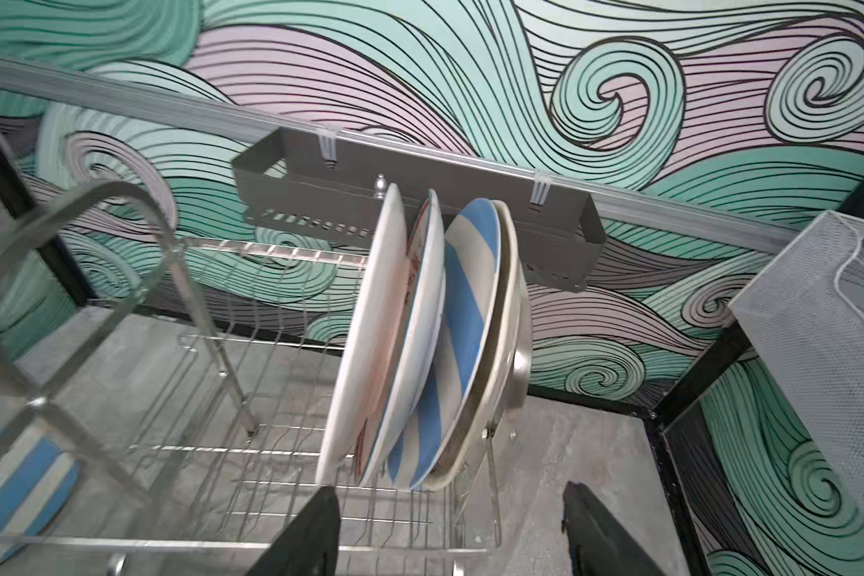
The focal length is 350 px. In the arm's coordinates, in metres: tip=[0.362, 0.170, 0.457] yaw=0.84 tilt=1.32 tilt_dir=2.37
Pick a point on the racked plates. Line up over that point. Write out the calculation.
Racked plates: pixel (424, 331)
Spot straight below the gripper: below the picture
Gap right in the picture ~ -0.007 m
Gap up in the picture ~ 0.085 m
Picture right, in the arm's axes = (cos(yaw), sin(yaw)) = (cos(0.84), sin(0.84)) = (0.667, 0.745)
Picture up, in the arm's axes = (-sin(yaw), cos(yaw)) = (-0.745, 0.667)
Move = gap right * picture right + gap up * picture up = -0.007 * (0.667, 0.745) + 0.085 * (-0.745, 0.667) = (-0.068, 0.051) m
New position = tip + move = (0.362, 0.170) + (-0.068, 0.051) = (0.294, 0.221) m
Distance to move = sqrt((-0.068)**2 + 0.051**2) = 0.085 m
Already lined up (within 0.02 m)? 0.085 >= 0.02, so no
